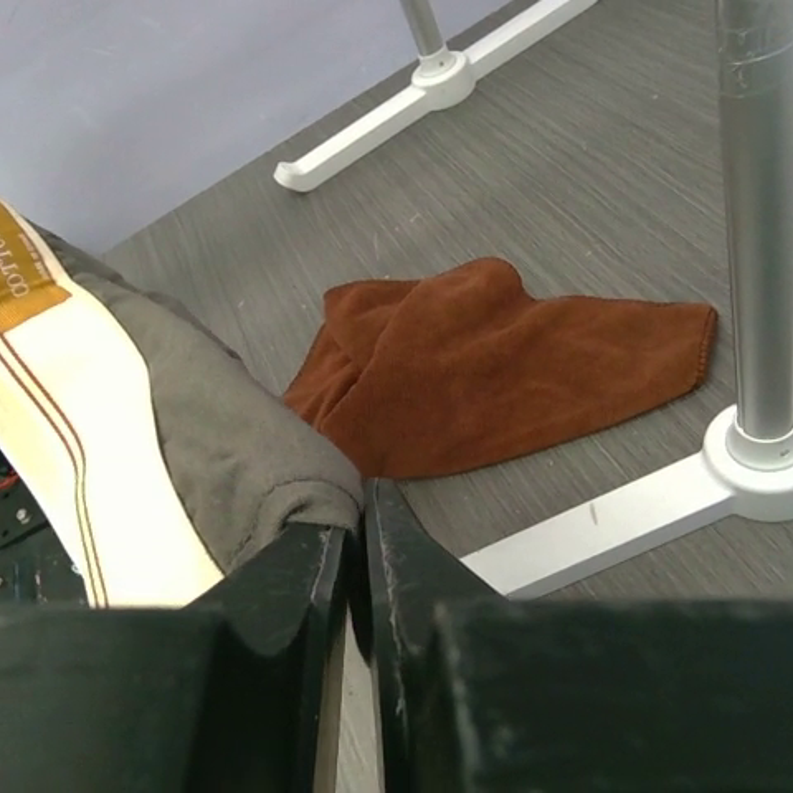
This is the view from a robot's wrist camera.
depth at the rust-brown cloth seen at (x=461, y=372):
16.8 inches
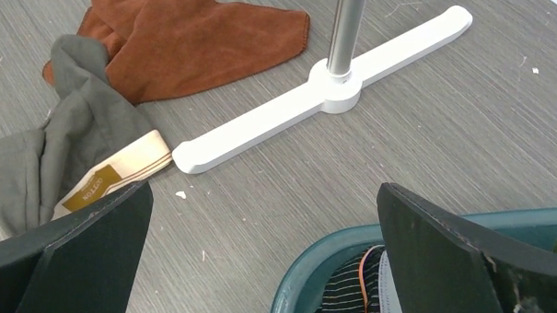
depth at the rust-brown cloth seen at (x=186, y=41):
16.9 inches
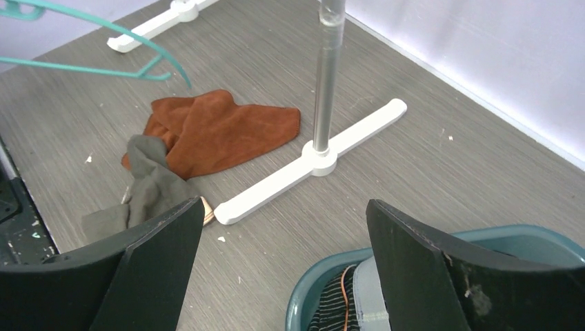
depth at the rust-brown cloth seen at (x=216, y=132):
18.9 inches
